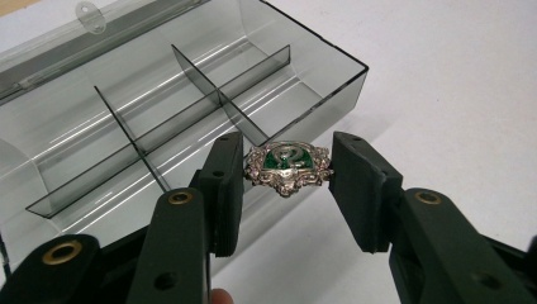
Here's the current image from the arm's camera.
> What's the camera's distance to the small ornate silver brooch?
0.092 m
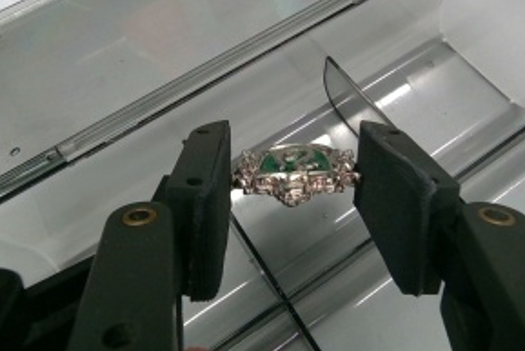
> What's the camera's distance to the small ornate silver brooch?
0.093 m
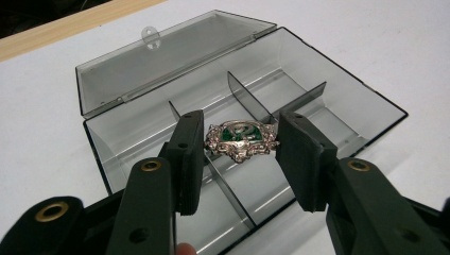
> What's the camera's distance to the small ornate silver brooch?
0.092 m
